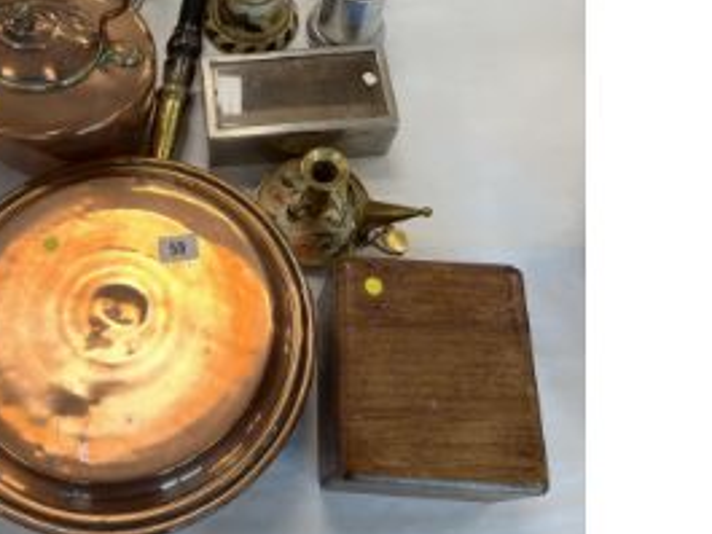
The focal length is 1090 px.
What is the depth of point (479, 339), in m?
0.85
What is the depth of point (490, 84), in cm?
109.0
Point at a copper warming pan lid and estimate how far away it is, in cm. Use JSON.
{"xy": [114, 350], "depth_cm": 81.8}
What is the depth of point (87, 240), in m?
0.86
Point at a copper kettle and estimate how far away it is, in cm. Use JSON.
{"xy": [28, 52], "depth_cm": 90.8}
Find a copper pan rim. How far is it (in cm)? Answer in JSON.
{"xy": [149, 508], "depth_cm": 78.6}
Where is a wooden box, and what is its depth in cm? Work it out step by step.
Location: (428, 382)
Edge pixels: (377, 258), (476, 497)
Size in the image = √((476 − 377)² + (497 − 258)²) = 259 px
Actual size ≈ 19.8 cm
Distance = focal length × actual size ÷ size in the image = 1090 × 19.8 ÷ 259 = 83.3 cm
